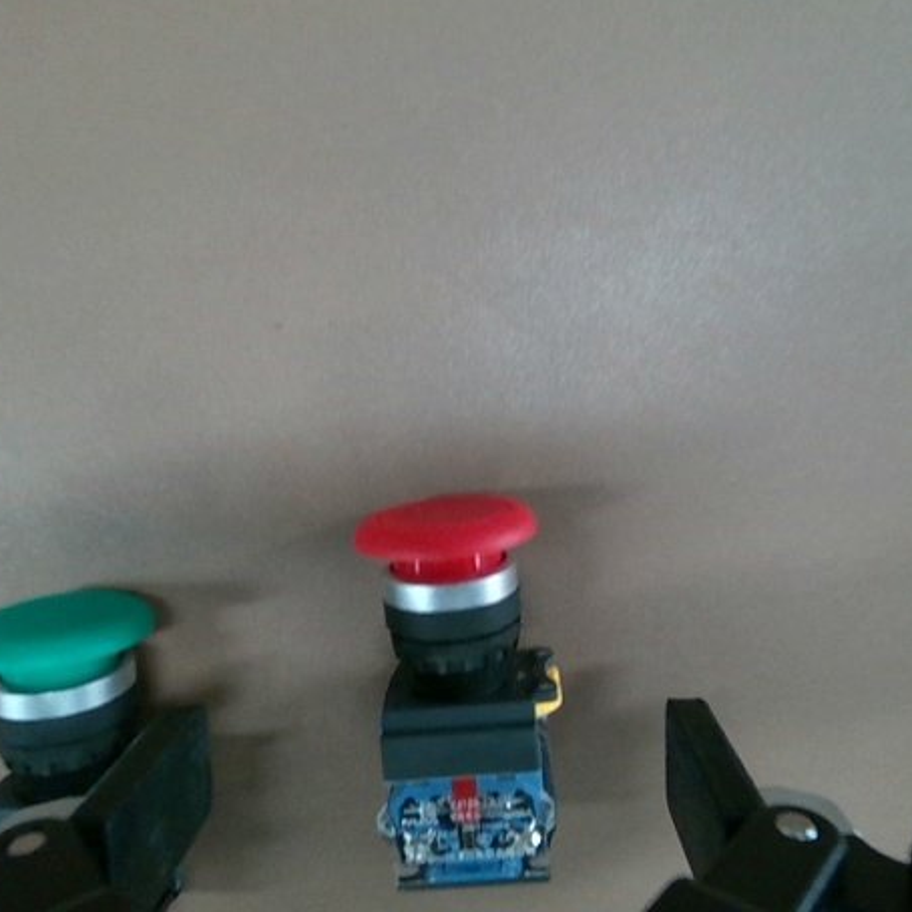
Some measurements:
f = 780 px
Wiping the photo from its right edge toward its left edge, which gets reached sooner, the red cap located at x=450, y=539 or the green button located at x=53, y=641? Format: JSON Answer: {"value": "the red cap"}
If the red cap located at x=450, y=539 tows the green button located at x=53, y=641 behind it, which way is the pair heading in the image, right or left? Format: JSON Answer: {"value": "right"}
